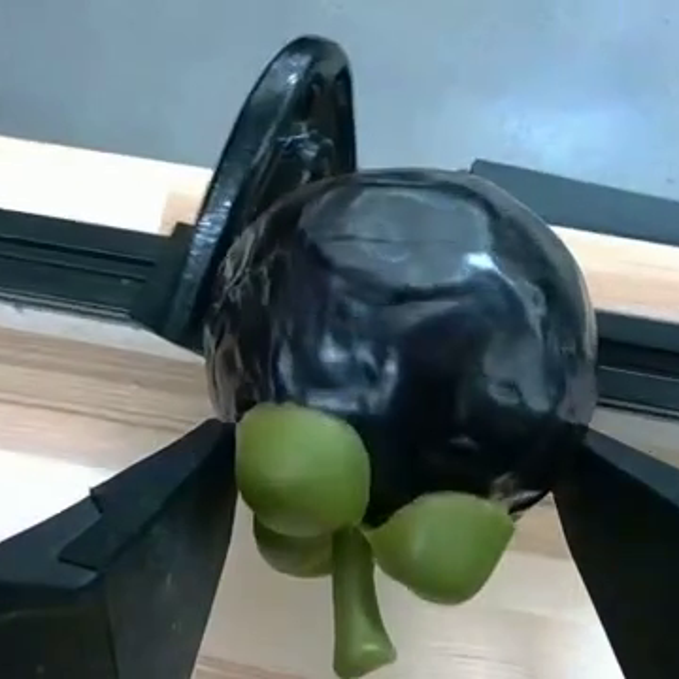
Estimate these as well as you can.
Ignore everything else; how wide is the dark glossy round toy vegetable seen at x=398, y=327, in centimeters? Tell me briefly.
6.0 cm or so.
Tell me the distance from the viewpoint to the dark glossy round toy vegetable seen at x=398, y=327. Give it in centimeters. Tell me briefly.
Maybe 8.4 cm.
